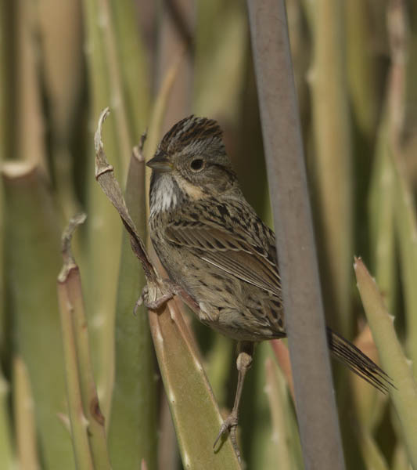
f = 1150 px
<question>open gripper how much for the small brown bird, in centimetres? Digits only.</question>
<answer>4.5</answer>
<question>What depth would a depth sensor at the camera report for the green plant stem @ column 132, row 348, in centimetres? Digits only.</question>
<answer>40.5</answer>
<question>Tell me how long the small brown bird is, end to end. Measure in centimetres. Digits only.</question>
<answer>14.0</answer>
